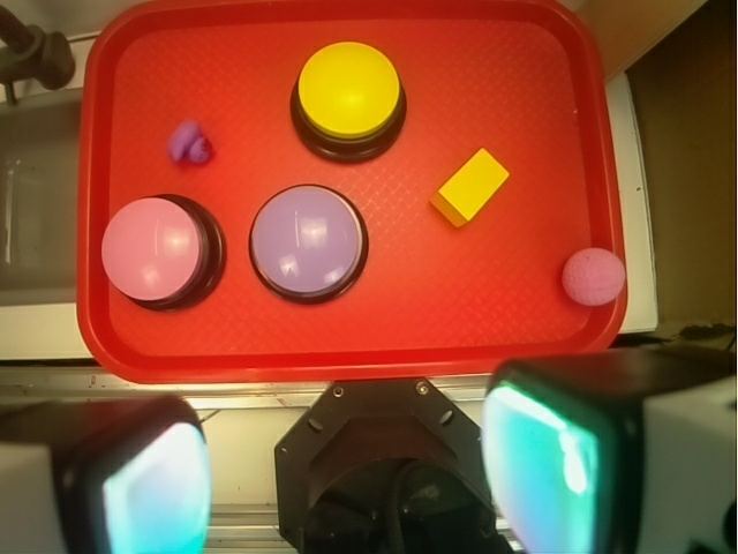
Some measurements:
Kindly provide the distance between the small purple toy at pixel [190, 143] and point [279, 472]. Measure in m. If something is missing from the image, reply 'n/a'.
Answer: Roughly 0.236 m.
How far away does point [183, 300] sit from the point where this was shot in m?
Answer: Roughly 0.255 m.
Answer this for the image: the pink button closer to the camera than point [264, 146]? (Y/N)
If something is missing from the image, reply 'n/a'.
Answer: Y.
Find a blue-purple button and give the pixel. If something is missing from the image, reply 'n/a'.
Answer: [309, 239]
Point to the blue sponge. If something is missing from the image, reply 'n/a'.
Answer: n/a
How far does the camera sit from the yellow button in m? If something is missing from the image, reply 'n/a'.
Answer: Roughly 0.251 m.
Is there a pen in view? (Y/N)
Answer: N.
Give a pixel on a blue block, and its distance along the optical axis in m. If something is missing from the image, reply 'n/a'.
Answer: n/a
